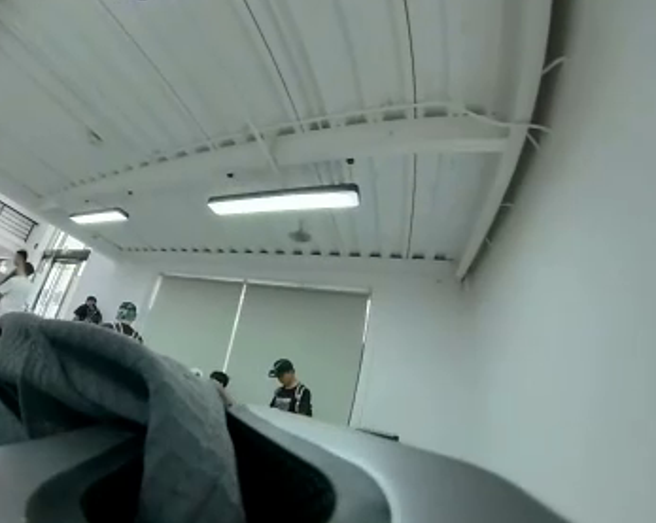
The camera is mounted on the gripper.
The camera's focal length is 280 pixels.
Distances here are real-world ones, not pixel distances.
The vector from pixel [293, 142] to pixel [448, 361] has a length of 2.39 meters.
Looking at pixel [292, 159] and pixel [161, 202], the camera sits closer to pixel [292, 159].
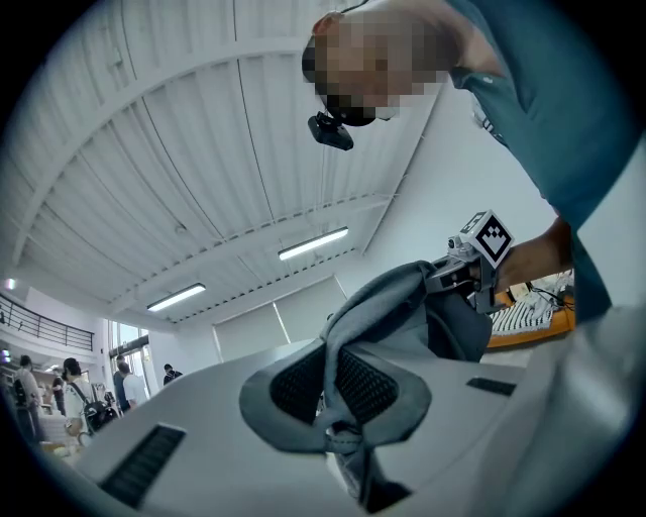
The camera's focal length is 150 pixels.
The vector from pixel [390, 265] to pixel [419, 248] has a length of 0.96 meters.
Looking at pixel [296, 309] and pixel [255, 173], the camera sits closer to pixel [255, 173].
